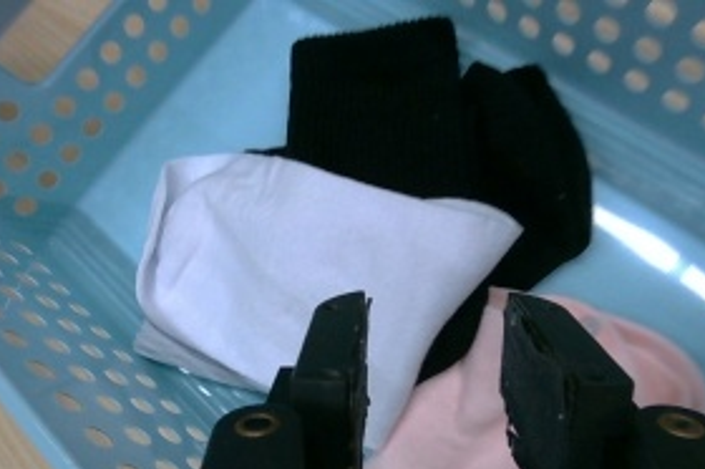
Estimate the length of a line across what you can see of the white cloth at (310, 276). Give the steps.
Real size ~ 8.1 cm
Endpoints: (263, 390), (350, 180)
Apparent size = sqrt((350 - 263)**2 + (390 - 180)**2) = 227 px
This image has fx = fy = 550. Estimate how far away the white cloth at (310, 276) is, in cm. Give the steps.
Distance = focal length * real size / apparent size = 550 * 8.1 / 227 = 19.6 cm
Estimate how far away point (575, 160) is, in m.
0.185
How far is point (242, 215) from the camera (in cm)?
20.4
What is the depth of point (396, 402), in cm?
18.1
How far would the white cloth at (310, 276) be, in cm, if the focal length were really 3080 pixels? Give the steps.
Distance = focal length * real size / apparent size = 3080 * 8.1 / 227 = 109.9 cm
